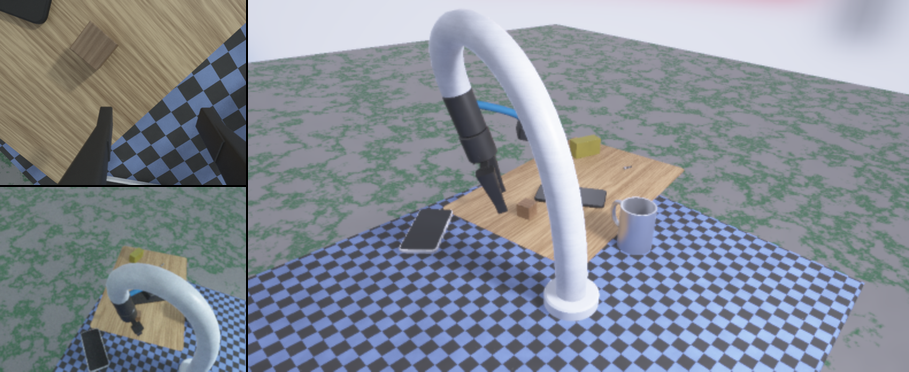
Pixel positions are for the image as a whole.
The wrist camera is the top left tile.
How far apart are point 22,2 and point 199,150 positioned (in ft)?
0.834

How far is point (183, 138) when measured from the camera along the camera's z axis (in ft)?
0.697

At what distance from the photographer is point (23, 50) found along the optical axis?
0.190m

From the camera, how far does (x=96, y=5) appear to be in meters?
0.179

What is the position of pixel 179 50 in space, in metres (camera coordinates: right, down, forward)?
(0.061, -0.045, 0.188)

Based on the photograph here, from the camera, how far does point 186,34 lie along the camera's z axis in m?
0.184

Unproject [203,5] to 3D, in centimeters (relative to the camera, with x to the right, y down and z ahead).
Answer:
(8.2, -8.8, 17.7)

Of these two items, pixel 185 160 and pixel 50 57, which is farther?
pixel 185 160

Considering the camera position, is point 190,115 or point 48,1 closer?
point 48,1

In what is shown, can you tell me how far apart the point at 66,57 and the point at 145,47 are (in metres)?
0.087

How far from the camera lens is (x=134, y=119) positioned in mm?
207

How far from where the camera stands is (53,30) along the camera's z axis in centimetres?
18.5

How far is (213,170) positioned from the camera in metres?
0.222

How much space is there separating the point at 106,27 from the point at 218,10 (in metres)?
0.116

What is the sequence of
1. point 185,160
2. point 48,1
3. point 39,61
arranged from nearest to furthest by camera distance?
point 48,1 → point 39,61 → point 185,160

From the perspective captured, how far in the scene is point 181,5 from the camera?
0.177 metres

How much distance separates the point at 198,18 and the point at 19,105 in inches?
8.70

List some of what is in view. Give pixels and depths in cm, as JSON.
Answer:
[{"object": "block", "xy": [93, 45], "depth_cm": 15.7}]
